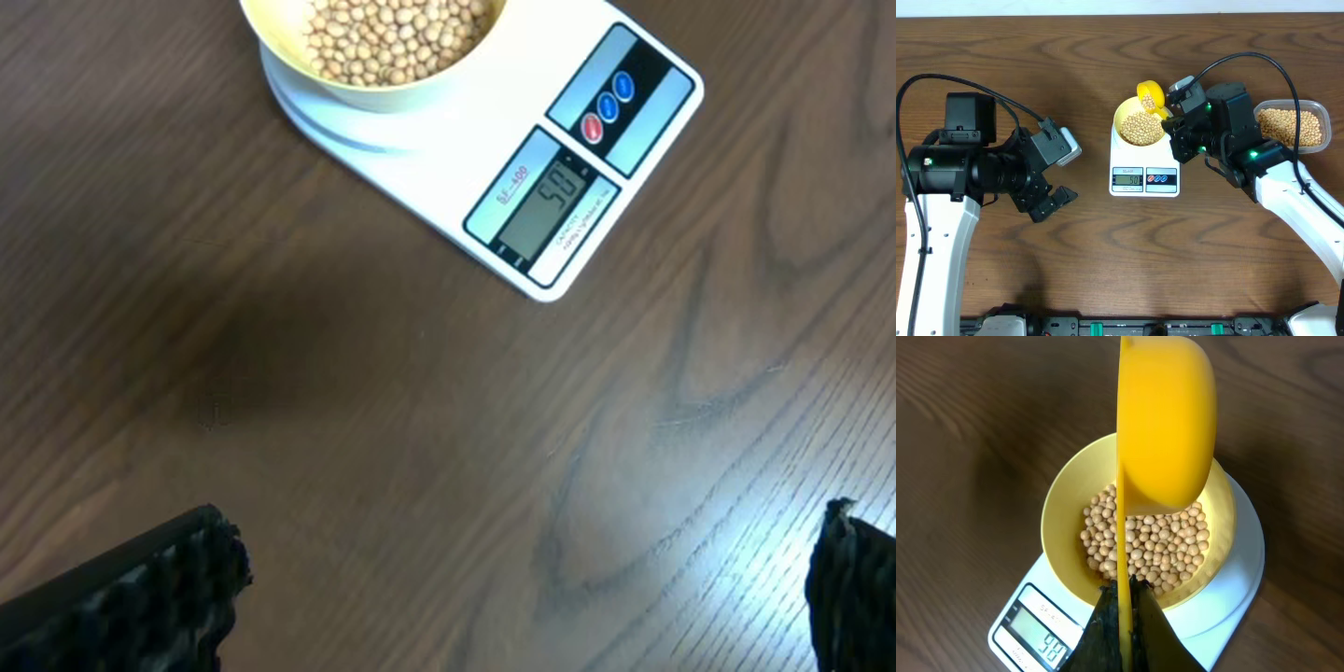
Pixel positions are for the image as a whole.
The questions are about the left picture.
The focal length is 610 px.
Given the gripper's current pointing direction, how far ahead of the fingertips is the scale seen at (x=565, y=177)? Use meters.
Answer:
0.246 m
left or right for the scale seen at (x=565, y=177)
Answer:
right
